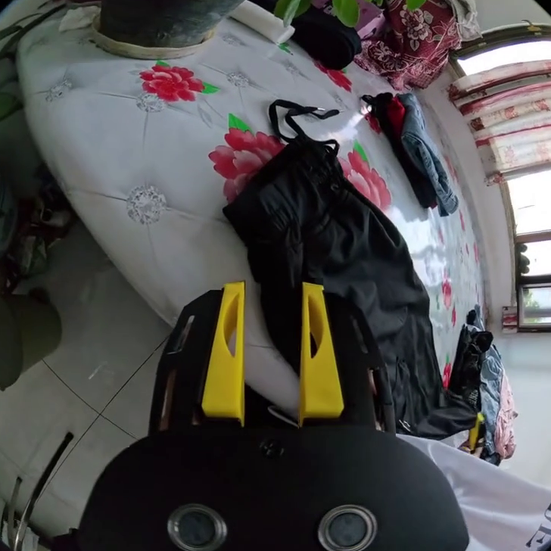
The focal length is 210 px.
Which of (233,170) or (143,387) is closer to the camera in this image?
(233,170)

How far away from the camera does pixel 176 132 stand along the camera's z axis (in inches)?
6.92

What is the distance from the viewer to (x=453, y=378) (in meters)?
0.65

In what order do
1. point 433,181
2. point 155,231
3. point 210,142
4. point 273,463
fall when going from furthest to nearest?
point 433,181, point 210,142, point 155,231, point 273,463

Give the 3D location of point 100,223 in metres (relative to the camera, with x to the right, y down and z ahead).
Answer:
(-0.155, -0.048, 0.148)

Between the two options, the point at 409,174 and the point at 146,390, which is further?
the point at 146,390

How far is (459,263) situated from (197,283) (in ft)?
3.82

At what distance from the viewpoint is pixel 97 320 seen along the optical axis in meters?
0.69

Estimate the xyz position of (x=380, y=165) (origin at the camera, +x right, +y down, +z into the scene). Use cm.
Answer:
(22.6, -24.0, 39.5)

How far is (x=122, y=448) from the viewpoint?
24.70 inches

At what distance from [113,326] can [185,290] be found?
2.796ft

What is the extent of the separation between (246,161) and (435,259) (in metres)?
0.63

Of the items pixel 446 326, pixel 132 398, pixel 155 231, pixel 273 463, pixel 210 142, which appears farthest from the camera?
pixel 132 398

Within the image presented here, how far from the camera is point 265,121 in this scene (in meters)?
0.24

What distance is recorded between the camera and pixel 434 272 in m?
0.53

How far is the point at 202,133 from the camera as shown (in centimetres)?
19.2

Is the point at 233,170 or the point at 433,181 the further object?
the point at 433,181

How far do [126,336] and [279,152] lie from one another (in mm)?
929

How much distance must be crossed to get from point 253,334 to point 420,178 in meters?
0.60

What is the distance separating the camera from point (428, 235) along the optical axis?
0.53m

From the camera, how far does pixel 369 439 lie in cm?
4.4

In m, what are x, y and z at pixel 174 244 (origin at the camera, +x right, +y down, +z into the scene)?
(-0.087, -0.028, 0.171)

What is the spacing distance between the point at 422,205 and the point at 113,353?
1.26m
